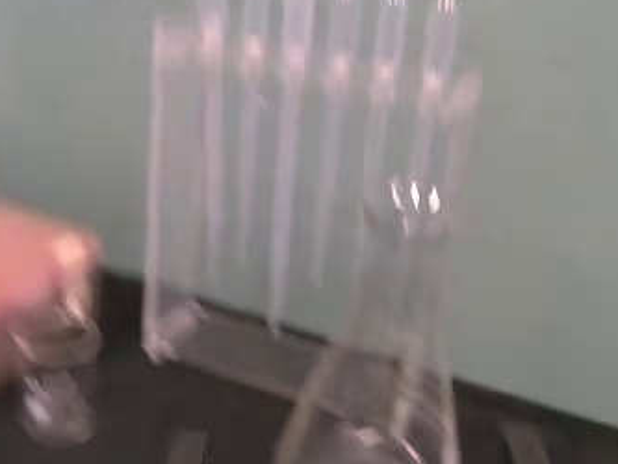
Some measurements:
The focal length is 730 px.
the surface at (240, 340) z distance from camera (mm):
441
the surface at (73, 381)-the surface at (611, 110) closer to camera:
surface at (73, 381)
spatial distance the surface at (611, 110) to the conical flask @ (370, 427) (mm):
360
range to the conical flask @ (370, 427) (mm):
363
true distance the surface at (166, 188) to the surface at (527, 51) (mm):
348
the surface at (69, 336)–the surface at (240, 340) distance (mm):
107
